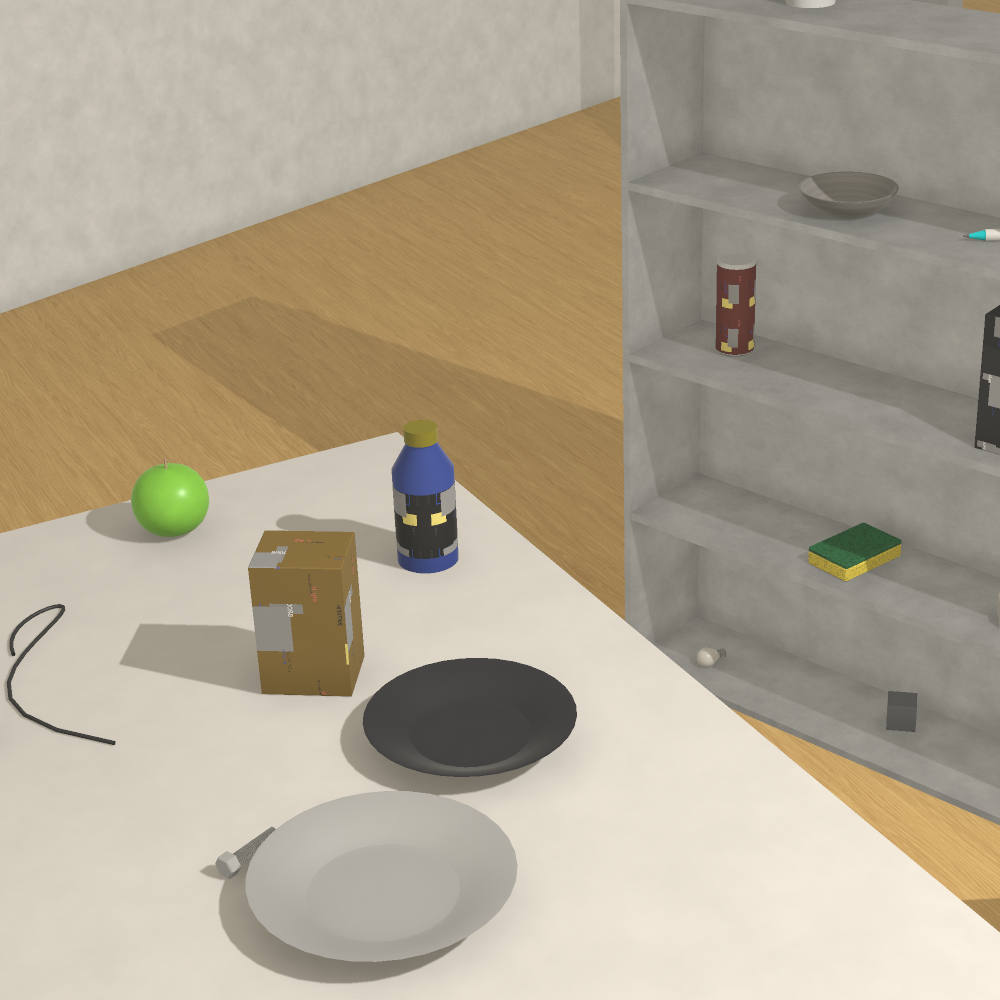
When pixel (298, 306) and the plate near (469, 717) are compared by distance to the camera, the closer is the plate near (469, 717).
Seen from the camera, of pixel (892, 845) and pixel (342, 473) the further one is pixel (342, 473).
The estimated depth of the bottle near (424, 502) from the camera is 172 centimetres.
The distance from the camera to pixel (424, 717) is 153 centimetres.
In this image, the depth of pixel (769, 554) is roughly 269 centimetres.
